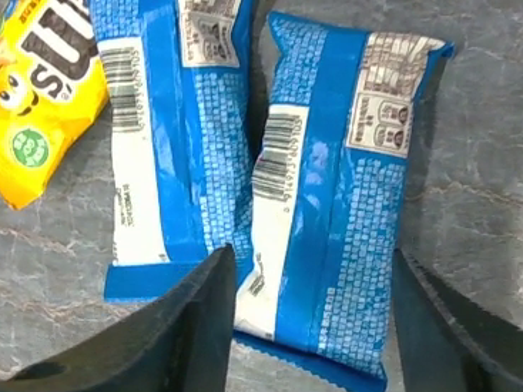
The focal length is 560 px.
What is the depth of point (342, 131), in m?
0.171
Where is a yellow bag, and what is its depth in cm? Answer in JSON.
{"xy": [33, 90], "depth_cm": 21.1}
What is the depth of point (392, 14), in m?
0.192
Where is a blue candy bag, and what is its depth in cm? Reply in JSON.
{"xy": [312, 307], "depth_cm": 17.6}
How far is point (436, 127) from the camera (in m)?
0.190
